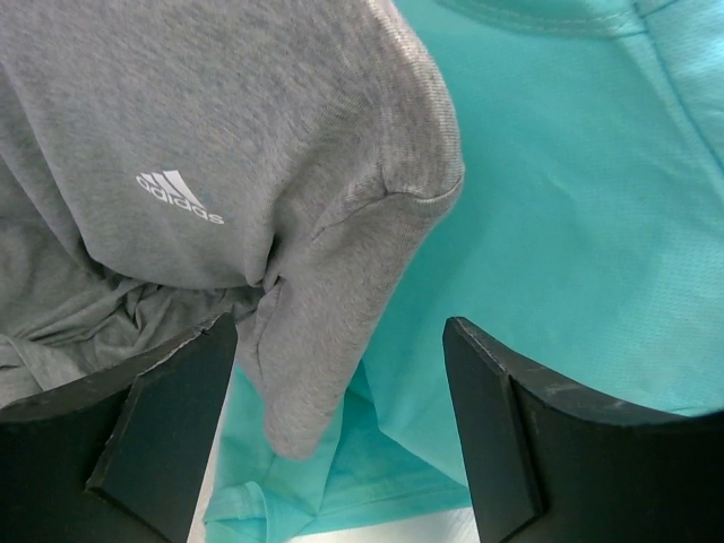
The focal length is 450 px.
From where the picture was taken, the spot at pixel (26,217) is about 423 mm away.
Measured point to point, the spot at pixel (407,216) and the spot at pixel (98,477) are 90 mm apart.
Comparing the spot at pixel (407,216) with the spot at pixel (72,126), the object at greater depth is the spot at pixel (72,126).
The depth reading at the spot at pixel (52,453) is 63 mm.
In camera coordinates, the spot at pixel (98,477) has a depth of 74 mm.
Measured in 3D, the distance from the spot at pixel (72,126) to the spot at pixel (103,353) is 226 mm.
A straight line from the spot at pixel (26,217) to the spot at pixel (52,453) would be 459 mm long.
